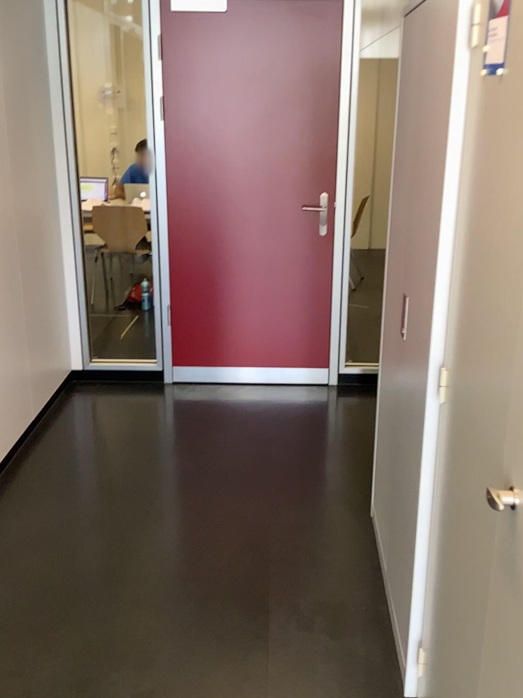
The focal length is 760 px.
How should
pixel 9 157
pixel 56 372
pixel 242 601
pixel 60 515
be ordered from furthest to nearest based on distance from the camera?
1. pixel 56 372
2. pixel 9 157
3. pixel 60 515
4. pixel 242 601

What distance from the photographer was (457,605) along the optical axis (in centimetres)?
168

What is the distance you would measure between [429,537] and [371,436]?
1216 millimetres

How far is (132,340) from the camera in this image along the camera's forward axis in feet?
15.5

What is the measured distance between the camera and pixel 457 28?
1.61m

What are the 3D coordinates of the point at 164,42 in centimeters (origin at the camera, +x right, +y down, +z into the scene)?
(-50, -158, 391)

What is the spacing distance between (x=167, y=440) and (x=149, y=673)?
1.59m

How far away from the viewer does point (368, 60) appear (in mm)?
4037

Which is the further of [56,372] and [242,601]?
[56,372]

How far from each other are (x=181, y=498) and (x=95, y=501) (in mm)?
350

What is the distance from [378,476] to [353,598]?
409 mm

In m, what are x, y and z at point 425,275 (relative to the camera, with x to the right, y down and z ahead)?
(0.49, -0.22, 2.28)

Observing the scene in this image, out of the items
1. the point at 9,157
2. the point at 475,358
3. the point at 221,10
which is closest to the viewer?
the point at 475,358

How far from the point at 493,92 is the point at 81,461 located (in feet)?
8.53

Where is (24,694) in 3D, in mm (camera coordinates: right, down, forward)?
(-656, 956, 2123)

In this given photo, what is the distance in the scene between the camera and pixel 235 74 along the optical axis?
3.98m

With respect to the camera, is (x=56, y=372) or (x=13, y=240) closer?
(x=13, y=240)

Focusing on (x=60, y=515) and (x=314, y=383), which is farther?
(x=314, y=383)

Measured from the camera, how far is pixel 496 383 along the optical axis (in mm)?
1432

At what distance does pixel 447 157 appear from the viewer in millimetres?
1706

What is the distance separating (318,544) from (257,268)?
1.89 metres

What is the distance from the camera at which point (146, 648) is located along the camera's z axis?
2.30 metres

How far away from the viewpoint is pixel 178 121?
13.3 ft
